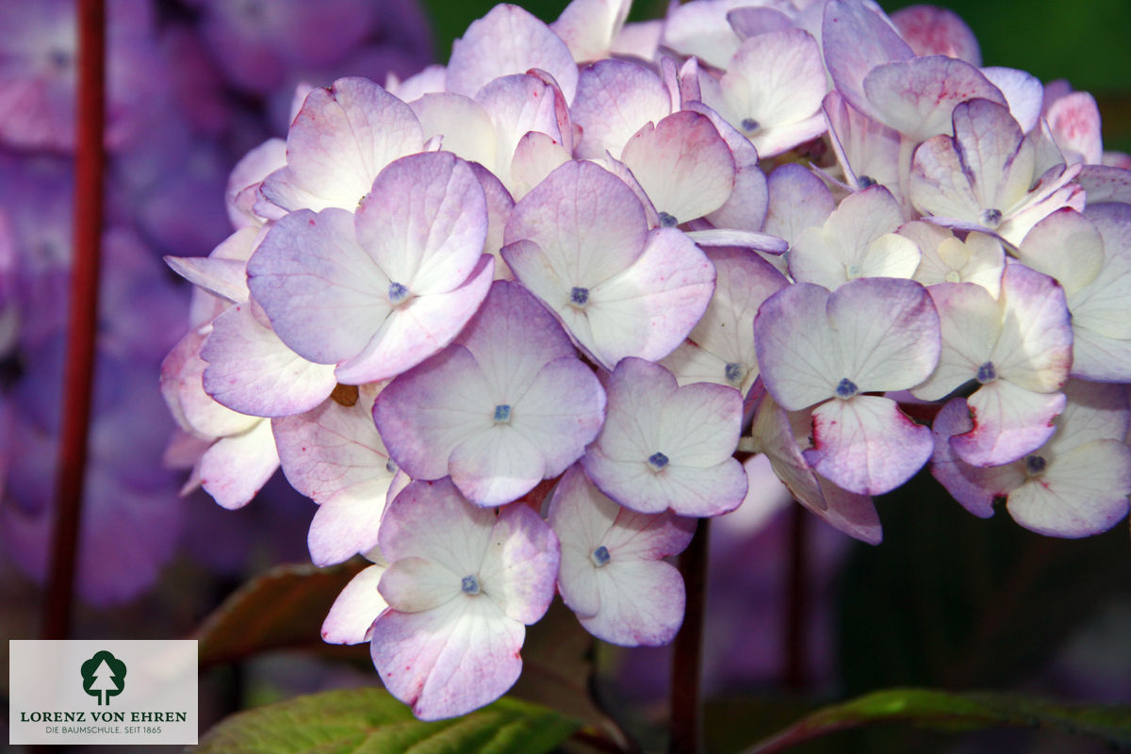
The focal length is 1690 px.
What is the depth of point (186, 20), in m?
0.436
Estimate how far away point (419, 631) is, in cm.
26.7
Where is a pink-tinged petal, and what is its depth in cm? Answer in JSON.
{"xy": [341, 145], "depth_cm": 28.2}
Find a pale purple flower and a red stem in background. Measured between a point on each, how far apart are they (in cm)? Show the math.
Pale purple flower: pixel (379, 271), depth ≈ 27.4 cm
Red stem in background: pixel (797, 604), depth ≈ 44.5 cm
Offset in the image plane ≈ 12.0 cm
Depth offset = 44.5 − 27.4 = 17.1 cm
Total distance = √(offset in the image plane² + depth offset²) = √(12.0² + 17.1²) = 20.9 cm
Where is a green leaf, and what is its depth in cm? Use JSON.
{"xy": [278, 613], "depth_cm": 36.6}
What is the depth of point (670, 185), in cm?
27.9
